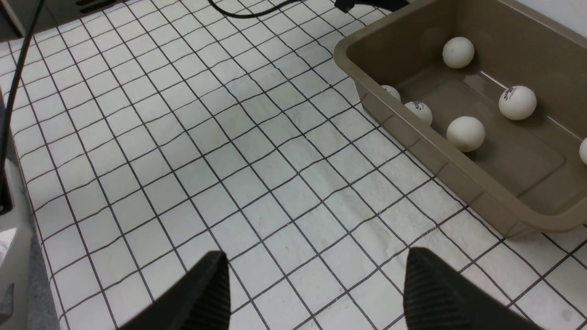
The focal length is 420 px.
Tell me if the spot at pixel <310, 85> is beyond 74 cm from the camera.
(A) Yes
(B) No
B
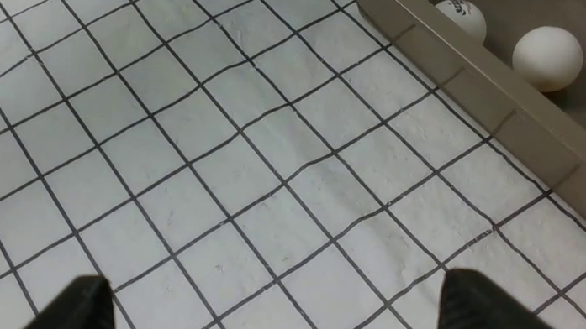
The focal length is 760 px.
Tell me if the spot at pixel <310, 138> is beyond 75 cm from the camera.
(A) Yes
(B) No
B
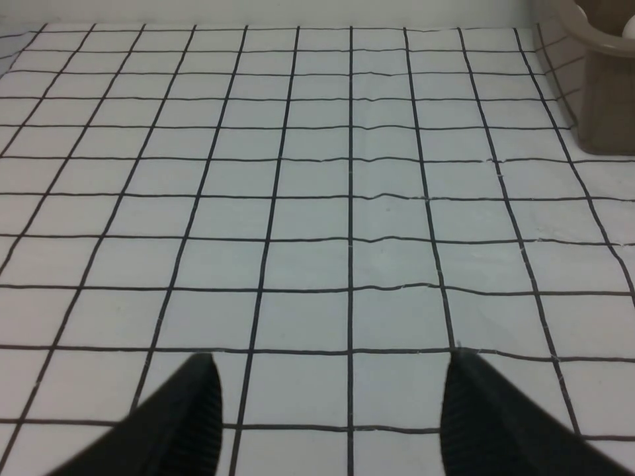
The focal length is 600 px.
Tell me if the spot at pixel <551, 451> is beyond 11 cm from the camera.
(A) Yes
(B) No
B
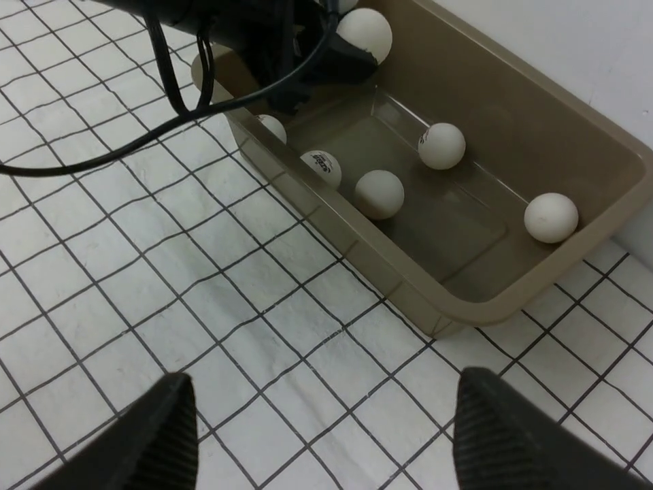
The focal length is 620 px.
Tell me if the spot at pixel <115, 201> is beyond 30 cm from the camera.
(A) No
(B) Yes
B
